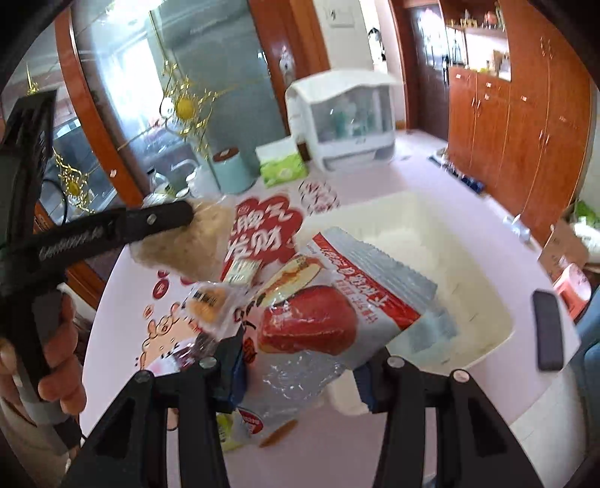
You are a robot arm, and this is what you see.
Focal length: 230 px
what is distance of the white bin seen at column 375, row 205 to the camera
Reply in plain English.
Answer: Roughly 39.6 cm.
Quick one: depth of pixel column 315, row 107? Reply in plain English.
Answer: The camera is 48.1 cm from pixel column 315, row 107.
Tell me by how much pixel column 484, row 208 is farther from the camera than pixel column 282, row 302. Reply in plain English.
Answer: Pixel column 484, row 208 sits 33.8 cm further back.
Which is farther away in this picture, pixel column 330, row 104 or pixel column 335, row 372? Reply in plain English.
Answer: Pixel column 330, row 104 is more distant.
